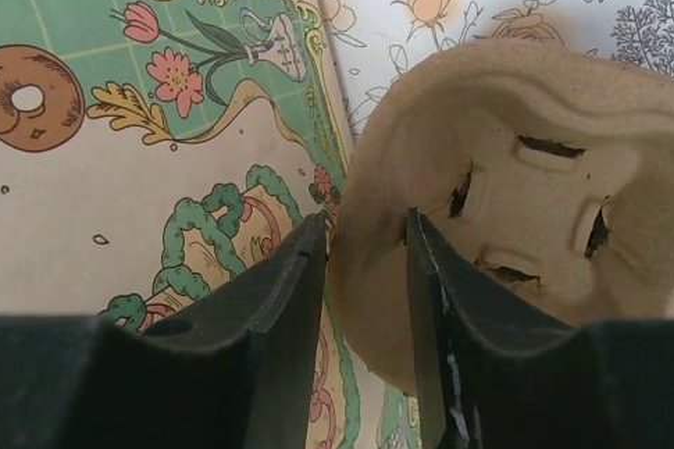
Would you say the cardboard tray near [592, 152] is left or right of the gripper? right
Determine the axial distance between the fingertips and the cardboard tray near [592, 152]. 1.2 in
